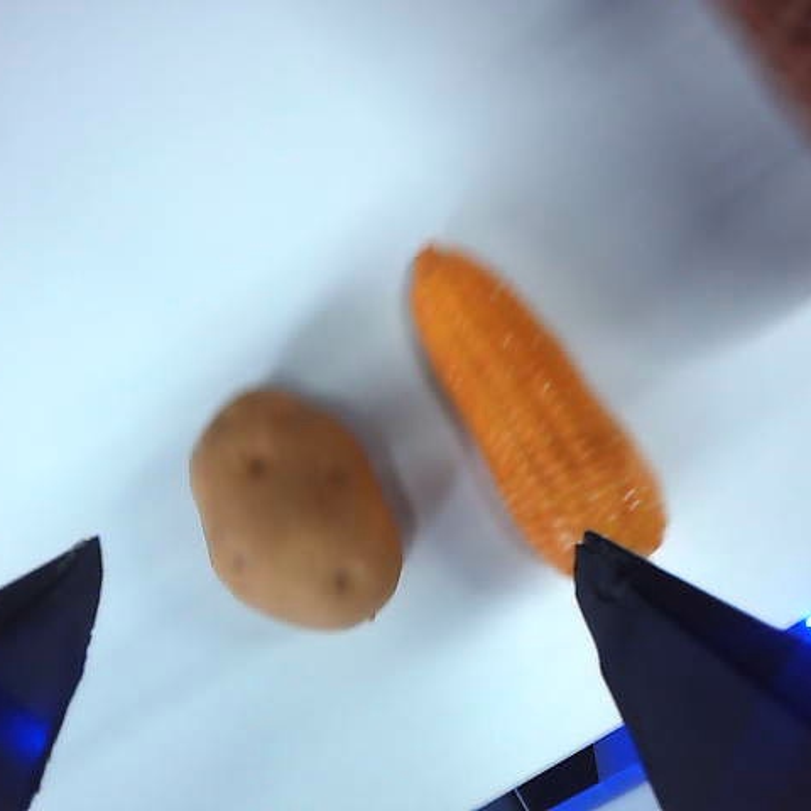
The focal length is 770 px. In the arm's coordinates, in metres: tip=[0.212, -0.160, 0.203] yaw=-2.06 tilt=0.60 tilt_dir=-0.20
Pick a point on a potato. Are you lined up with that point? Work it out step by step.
Potato: at (293, 507)
Where the gripper would land if lowered straight down: (425, 566)
Gap right in the image ~ -0.037 m
Gap up in the image ~ 0.018 m
Image right, in the arm's axes = (cos(yaw), sin(yaw)) = (cos(-2.06), sin(-2.06)) = (-0.470, -0.883)
Image up, in the arm's axes = (-sin(yaw), cos(yaw)) = (0.883, -0.470)
Move = gap right * image right + gap up * image up = -0.037 * (-0.470, -0.883) + 0.018 * (0.883, -0.470) = (0.033, 0.024) m
Target = tip + move = (0.212, -0.160) + (0.033, 0.024) = (0.245, -0.136) m
Length of the move = sqrt(0.033**2 + 0.024**2) = 0.041 m
Lined up (within 0.02 m)? 0.041 >= 0.02, so no
